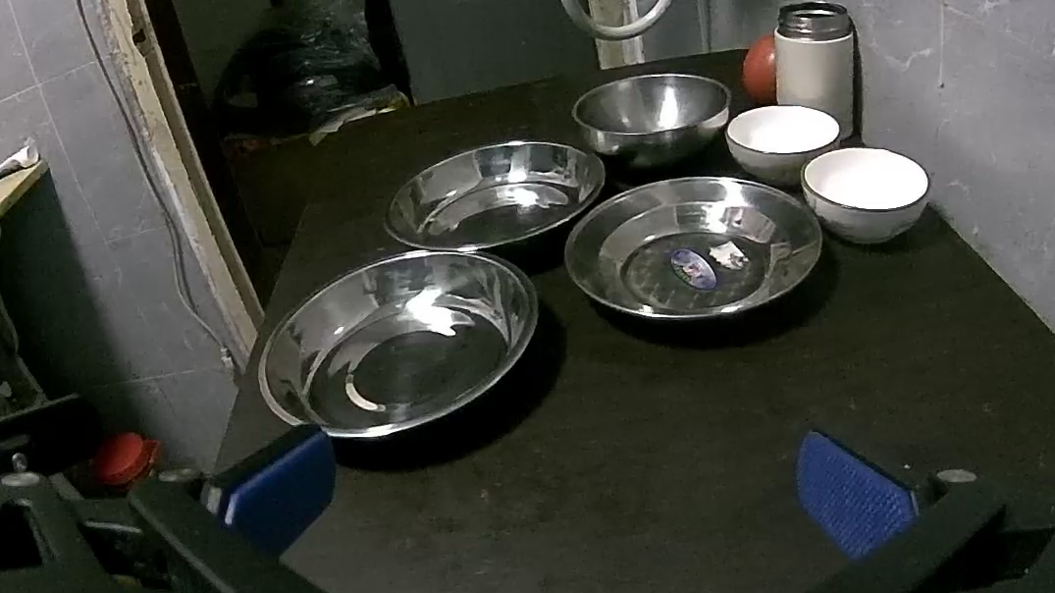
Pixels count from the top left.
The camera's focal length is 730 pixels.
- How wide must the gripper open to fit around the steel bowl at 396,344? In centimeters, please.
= 16.6
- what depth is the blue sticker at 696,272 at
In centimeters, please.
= 45.6
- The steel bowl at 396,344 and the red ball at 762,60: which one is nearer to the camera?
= steel bowl
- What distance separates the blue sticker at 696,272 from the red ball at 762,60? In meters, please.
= 0.265
